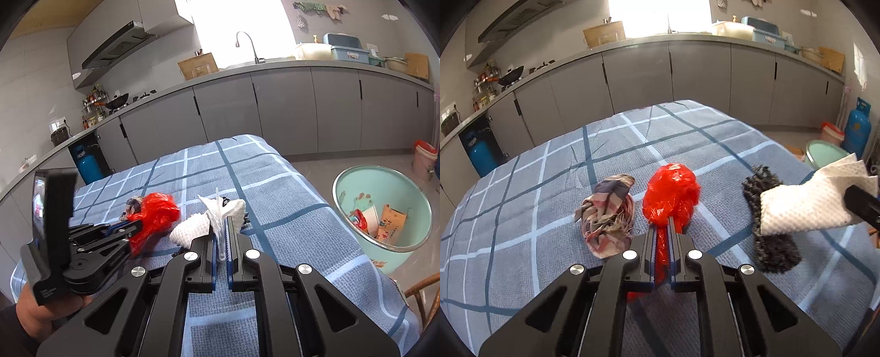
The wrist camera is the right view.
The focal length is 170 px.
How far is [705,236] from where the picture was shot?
0.515 ft

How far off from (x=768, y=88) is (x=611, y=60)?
1164 mm

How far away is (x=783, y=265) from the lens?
0.11m

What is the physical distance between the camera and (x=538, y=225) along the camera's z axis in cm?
17.9

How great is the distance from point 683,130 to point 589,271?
300 millimetres

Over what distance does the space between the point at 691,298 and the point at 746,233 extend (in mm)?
85

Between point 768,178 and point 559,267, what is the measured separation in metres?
0.24

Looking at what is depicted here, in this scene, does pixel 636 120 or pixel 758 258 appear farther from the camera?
pixel 636 120

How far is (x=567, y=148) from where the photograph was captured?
314 mm

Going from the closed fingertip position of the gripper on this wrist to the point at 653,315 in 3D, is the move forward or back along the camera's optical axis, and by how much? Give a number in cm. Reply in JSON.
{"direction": "back", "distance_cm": 2.6}

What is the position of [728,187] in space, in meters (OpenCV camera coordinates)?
(0.085, 0.008, 0.201)

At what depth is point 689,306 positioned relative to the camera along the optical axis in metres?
0.11

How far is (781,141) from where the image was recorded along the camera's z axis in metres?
1.13

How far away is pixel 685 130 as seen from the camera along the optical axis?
31.8 centimetres

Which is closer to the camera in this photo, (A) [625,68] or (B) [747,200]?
(B) [747,200]

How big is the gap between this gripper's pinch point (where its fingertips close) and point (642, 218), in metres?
0.05

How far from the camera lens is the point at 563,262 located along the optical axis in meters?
0.14

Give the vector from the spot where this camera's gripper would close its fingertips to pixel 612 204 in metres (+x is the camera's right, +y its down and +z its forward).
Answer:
(-0.045, -0.012, 0.022)

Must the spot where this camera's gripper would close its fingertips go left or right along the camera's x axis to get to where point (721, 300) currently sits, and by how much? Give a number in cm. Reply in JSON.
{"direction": "right", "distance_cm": 2.3}

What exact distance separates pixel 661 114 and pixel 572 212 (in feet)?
1.01

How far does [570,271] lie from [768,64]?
1.47 metres

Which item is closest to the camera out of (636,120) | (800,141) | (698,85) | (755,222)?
(755,222)

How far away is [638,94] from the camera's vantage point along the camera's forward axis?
103.4 centimetres

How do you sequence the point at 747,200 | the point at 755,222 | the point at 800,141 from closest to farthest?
the point at 755,222, the point at 747,200, the point at 800,141

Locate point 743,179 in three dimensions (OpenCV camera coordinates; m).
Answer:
(0.111, -0.002, 0.207)

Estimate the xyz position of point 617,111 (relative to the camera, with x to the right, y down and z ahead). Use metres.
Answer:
(-0.304, -0.488, 1.106)

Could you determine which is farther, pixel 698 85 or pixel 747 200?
pixel 698 85
